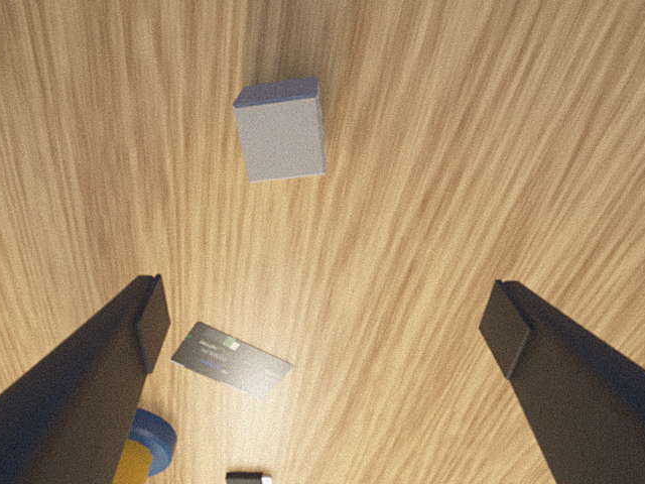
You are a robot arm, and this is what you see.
Question: how far away is the plug at 248,478 from the camera in this shot
No need to be exact.
Answer: 16 in

Question: how far away is the card at 230,361 from the camera in this shot
No need to be exact.
Answer: 13 in

Question: how far away is the cube at 281,129 from the camera in this shot
No need to be exact.
Answer: 7 in

Question: how far away is the point at 130,143 from the camera in this shot
No need to be exact.
Answer: 9 in

Question: how far away is the point at 480,438 from the camera in this shot
No need to be exact.
Answer: 15 in

Question: how far away is the point at 101,74 from the camera in this shot
No need to be exact.
Answer: 8 in

